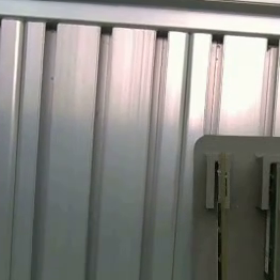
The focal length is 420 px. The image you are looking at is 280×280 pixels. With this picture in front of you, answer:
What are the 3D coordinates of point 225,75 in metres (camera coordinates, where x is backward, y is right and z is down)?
(-0.304, 0.062, -0.046)

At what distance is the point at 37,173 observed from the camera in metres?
0.32

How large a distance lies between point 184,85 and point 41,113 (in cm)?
10.6

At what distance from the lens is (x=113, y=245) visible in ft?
1.00

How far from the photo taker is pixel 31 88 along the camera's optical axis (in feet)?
1.06

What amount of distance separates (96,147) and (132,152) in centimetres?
2.6

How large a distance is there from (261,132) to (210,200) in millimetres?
66

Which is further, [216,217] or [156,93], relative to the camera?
[156,93]

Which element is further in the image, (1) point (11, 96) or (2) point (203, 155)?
(1) point (11, 96)

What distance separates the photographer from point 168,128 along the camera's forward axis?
1.006ft

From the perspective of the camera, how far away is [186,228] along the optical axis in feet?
0.97

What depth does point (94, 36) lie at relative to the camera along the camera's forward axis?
0.32 meters

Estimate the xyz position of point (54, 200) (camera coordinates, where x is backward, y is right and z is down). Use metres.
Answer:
(-0.314, -0.061, 0.044)

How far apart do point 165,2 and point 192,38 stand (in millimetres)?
32

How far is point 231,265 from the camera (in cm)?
28.0

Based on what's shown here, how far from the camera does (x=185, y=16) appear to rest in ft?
1.02

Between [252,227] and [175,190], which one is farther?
[175,190]

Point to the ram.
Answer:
[222, 251]
